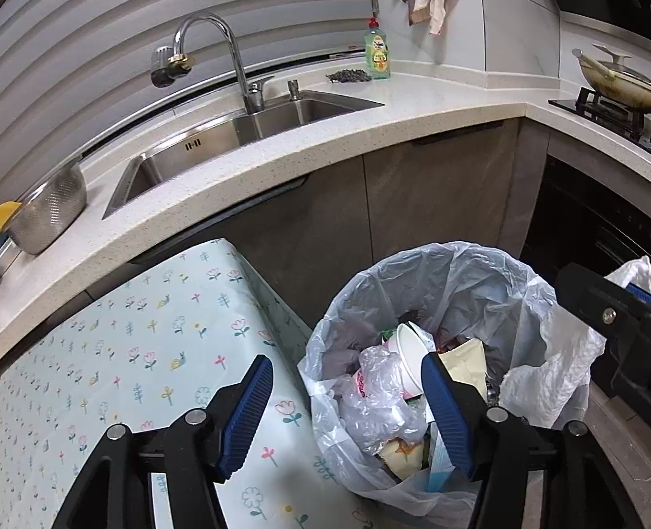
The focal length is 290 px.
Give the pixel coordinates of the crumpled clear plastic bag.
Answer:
(383,400)

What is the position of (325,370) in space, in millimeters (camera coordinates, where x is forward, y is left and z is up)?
(233, 0, -87)

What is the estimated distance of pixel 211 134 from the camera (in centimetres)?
74.8

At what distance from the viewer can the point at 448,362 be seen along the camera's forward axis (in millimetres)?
325

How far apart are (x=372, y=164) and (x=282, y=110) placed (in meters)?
0.438

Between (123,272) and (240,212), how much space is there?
202mm

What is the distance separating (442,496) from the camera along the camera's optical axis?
13.6 centimetres

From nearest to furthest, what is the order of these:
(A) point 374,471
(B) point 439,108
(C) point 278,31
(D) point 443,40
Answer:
(A) point 374,471 < (B) point 439,108 < (D) point 443,40 < (C) point 278,31

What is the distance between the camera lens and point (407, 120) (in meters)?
0.443

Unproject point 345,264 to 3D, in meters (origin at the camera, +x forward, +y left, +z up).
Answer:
(0.590, -0.040, -0.001)

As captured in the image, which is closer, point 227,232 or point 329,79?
point 227,232

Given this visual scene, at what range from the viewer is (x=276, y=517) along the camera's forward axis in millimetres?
139

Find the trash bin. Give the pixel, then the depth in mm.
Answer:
[502,281], 266 mm

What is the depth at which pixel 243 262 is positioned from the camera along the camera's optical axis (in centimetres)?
38.1

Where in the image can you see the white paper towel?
(559, 367)

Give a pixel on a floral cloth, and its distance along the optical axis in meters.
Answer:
(120, 352), 0.269 meters

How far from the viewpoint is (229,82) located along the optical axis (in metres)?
0.786

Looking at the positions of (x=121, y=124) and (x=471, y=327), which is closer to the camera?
(x=471, y=327)

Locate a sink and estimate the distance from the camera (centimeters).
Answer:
[230,137], 77.2 centimeters

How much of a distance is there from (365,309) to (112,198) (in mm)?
537

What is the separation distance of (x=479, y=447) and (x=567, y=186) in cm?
80.7

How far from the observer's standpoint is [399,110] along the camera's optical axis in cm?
48.5
